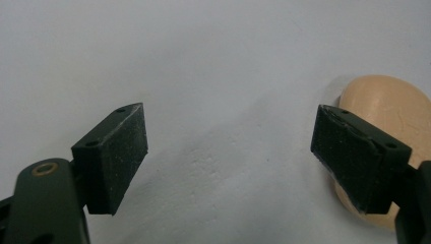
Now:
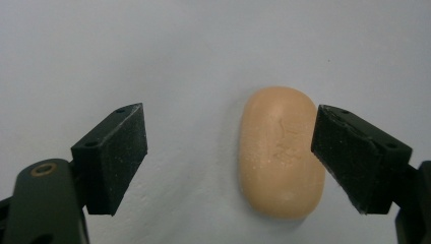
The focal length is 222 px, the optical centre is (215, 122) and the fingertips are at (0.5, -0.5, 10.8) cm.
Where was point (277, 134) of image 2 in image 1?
[394, 126]
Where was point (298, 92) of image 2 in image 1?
[408, 84]
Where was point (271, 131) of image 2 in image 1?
[386, 122]
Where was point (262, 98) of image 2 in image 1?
[364, 86]
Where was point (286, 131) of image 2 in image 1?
[405, 125]
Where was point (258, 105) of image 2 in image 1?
[360, 93]
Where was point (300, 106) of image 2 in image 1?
[415, 99]
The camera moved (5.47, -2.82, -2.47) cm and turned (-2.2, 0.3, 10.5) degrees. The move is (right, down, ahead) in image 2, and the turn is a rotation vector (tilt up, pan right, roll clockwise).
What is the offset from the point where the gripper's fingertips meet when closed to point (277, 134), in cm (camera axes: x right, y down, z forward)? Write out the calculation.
In image 1: (394, 126)
Lens distortion: small
Corrected for the turn = (394, 126) rotated by (2.2, -0.3, -10.5) degrees = (390, 85)
Disparity in x = 390 - 277 = 113 px
Pixels from centre = 390 - 215 = 175 px
Depth = (focal length × move right - pixels from centre × move ahead) / disparity = (222 × 5.47 - 175 × (-2.47)) / 113 = (1214.34 - (-432.25)) / 113 = 1646.59 / 113 = 14.6 cm
Right of the camera = (x - centre x) × depth / focal length = (277 - 215) × 14.6 / 222 = 4.1 cm
Down from the camera = (y - centre y) × depth / focal length = (134 - 122) × 14.6 / 222 = 0.8 cm
From the fingertips = (right, down, depth) - fingertips = (4.1, 0.8, 14.6) - (0.5, -0.5, 10.8) = (3.6, 1.3, 3.8) cm
Between the fingers? no
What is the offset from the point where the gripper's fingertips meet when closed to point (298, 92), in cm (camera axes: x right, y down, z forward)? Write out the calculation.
In image 1: (408, 84)
Lens distortion: small
Corrected for the turn = (408, 84) rotated by (2.2, -0.3, -10.5) degrees = (397, 41)
Disparity in x = 397 - 298 = 99 px
Pixels from centre = 397 - 215 = 182 px
Depth = (focal length × move right - pixels from centre × move ahead) / disparity = (222 × 5.47 - 182 × (-2.47)) / 99 = (1214.34 - (-449.54)) / 99 = 1663.88 / 99 = 16.8 cm
Right of the camera = (x - centre x) × depth / focal length = (298 - 215) × 16.8 / 222 = 6.3 cm
Down from the camera = (y - centre y) × depth / focal length = (92 - 122) × 16.8 / 222 = -2.3 cm
From the fingertips = (right, down, depth) - fingertips = (6.3, -2.3, 16.8) - (0.5, -0.5, 10.8) = (5.8, -1.8, 6.0) cm
Between the fingers? no
